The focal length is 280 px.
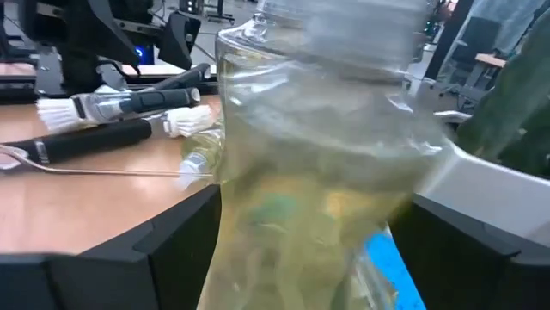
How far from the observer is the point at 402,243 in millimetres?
92

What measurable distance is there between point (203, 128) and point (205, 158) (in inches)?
3.86

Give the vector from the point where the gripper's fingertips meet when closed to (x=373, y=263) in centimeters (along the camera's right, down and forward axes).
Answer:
(8.5, 8.5, 16.0)

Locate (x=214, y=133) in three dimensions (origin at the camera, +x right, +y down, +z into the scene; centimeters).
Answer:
(-7.4, -2.8, 34.8)

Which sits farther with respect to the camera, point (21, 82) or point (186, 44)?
point (21, 82)

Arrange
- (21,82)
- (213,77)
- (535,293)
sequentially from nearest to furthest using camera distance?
(535,293), (21,82), (213,77)

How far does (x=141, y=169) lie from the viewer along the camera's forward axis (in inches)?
13.69

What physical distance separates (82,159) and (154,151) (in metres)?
0.083

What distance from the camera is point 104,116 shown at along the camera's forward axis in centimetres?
34.5

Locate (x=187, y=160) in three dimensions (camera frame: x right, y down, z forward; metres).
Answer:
(-0.097, 0.006, 0.315)

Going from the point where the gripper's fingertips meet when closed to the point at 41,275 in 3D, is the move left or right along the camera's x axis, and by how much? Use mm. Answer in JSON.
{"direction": "left", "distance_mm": 39}

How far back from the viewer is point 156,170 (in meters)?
0.352

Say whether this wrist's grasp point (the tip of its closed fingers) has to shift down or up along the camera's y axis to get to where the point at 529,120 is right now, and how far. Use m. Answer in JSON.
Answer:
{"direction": "up", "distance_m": 0.045}

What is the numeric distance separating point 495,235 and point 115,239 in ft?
0.299

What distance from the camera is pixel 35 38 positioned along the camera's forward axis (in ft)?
0.882

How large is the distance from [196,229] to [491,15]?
148.77 inches

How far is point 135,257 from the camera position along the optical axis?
57mm

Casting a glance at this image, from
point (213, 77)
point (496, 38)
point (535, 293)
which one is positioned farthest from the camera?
point (496, 38)

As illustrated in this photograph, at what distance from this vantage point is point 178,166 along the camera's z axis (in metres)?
0.365

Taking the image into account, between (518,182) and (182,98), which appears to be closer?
(518,182)

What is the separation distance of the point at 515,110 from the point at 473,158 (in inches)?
1.94

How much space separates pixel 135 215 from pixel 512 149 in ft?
1.145

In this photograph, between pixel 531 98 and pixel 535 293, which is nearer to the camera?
pixel 535 293

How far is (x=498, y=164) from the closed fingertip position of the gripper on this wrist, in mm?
216

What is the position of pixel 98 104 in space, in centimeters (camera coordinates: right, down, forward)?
(-21.4, -6.2, 33.8)

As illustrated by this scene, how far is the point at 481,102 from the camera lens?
245mm

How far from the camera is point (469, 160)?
0.215m
